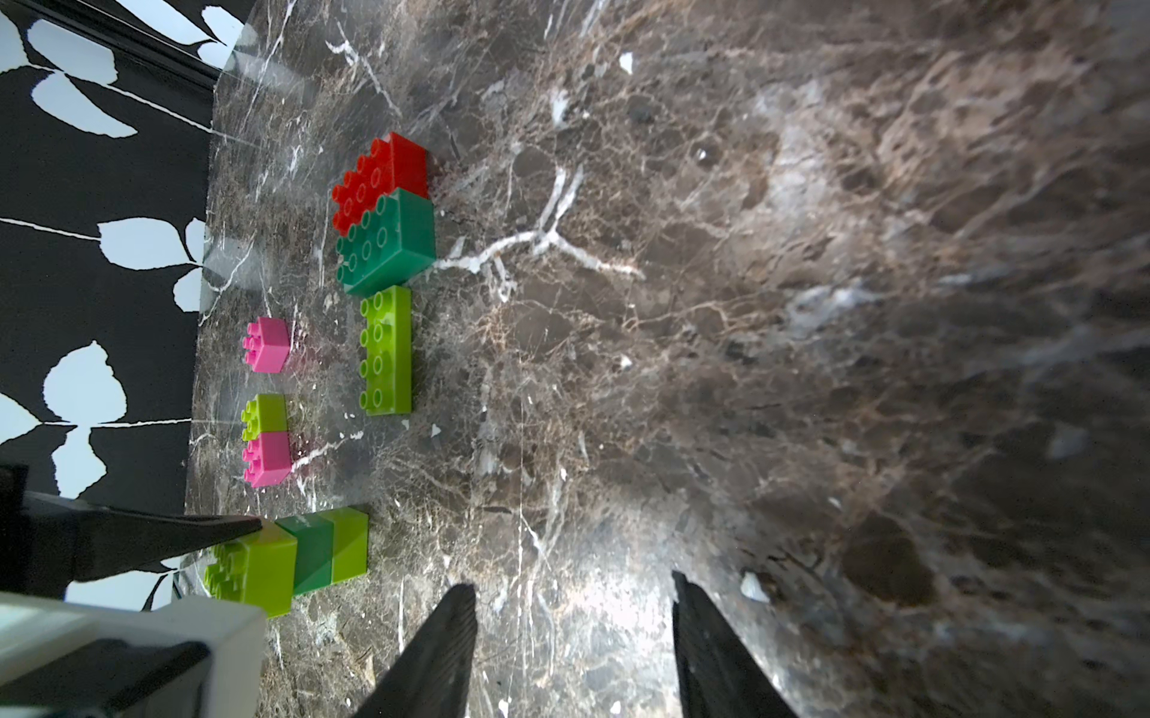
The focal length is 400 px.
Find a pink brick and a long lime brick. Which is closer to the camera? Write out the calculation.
Pink brick: pixel (265, 342), depth ≈ 32.8 cm
Long lime brick: pixel (385, 370), depth ≈ 21.0 cm
Depths: 21.0 < 32.8
Closer: long lime brick
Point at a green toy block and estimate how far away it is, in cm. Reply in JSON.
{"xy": [385, 250], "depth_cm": 20.2}
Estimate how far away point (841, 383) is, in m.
0.095
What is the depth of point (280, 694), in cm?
31.2
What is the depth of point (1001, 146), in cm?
8.0
